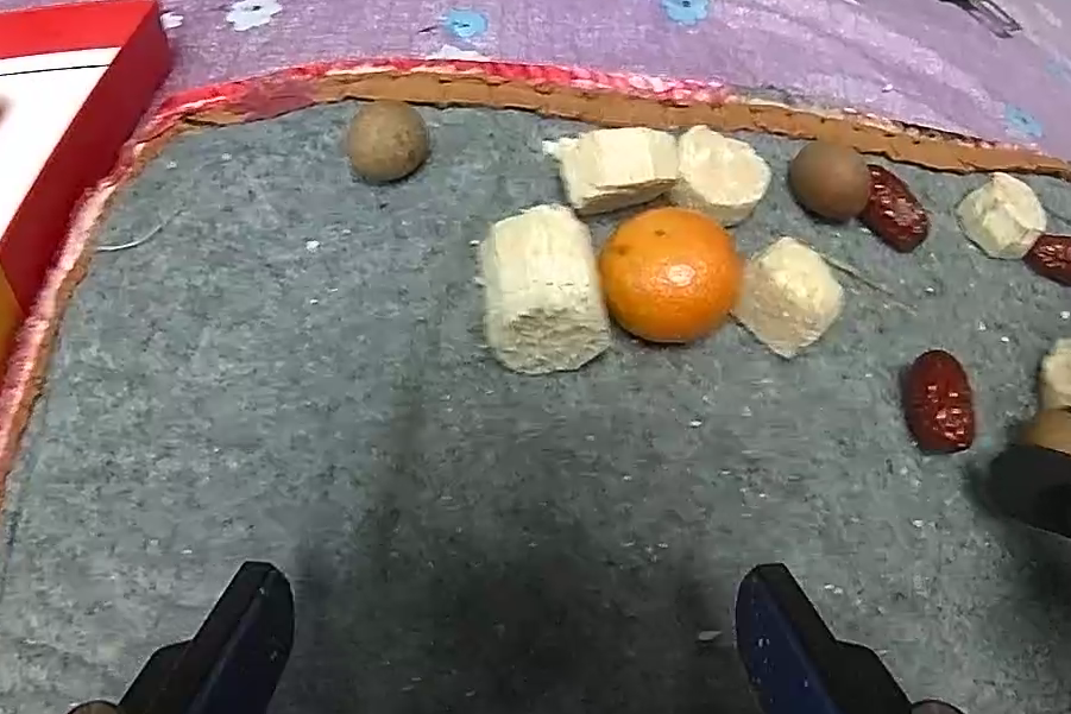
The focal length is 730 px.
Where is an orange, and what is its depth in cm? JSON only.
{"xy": [672, 264], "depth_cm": 15.9}
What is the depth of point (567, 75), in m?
0.221
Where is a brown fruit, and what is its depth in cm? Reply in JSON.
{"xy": [936, 386], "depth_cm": 16.3}
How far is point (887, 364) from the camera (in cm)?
18.2
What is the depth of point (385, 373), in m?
0.165
